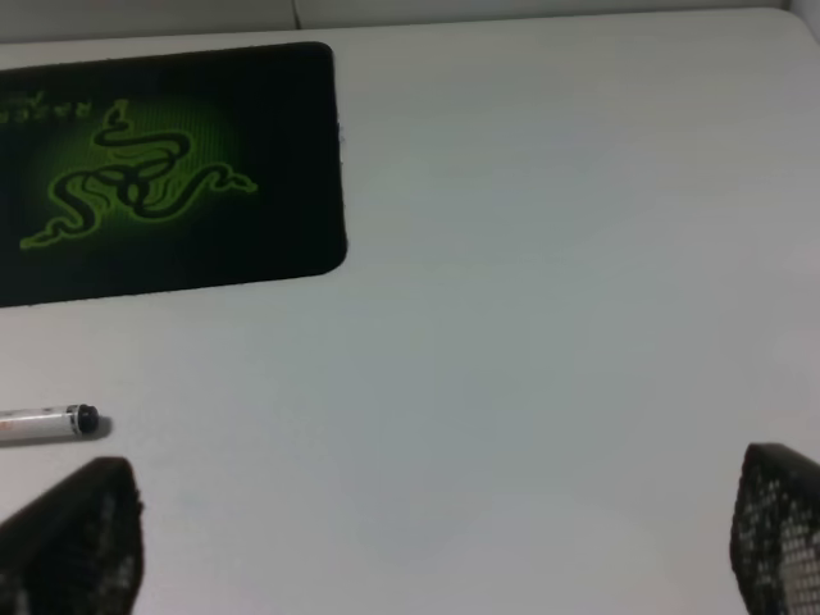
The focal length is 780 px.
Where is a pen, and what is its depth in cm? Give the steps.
Location: (53, 423)
Edges: (48, 408), (50, 440)
Span in the image = sqrt((50 - 48)^2 + (440 - 408)^2) = 32 px
True span: about 1.7 cm
Depth = focal length * true span / span in the image = 780 * 1.7 / 32 = 41.4 cm
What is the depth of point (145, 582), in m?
0.369
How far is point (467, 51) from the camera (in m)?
0.621
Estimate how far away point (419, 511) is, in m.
0.388
